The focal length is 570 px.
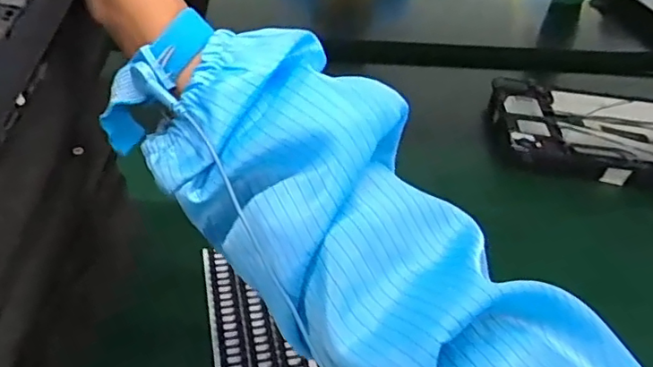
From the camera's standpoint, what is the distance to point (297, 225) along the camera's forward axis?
0.243 m

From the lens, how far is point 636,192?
60.4 centimetres

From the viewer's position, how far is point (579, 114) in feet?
2.279

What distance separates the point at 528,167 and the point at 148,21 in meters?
0.442

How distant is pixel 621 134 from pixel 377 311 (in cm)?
54.0

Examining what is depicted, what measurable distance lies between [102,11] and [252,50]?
0.080 meters

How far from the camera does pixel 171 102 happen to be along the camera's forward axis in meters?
0.260

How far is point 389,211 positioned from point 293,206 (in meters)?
0.042

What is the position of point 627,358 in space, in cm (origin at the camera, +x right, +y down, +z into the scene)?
(12.4, 7.3, 24.9)

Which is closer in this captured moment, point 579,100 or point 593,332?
point 593,332

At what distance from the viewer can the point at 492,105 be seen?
680 millimetres

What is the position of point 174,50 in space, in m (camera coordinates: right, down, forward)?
(-0.073, -0.063, 0.265)

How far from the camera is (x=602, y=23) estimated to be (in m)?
1.152

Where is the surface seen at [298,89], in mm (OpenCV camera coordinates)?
(-12, -40, 243)

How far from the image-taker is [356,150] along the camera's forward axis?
241mm

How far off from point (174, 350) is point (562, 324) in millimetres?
257

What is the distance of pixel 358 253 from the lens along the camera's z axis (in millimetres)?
241

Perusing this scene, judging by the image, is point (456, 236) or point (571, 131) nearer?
point (456, 236)

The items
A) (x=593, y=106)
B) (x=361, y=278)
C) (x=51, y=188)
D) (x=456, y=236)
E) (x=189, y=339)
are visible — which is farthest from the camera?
(x=593, y=106)

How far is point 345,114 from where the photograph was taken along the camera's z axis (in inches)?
9.48

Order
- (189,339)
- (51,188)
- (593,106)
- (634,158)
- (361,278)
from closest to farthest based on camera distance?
(361,278)
(51,188)
(189,339)
(634,158)
(593,106)

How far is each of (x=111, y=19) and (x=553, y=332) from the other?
247mm

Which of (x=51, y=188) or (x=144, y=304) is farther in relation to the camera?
(x=144, y=304)
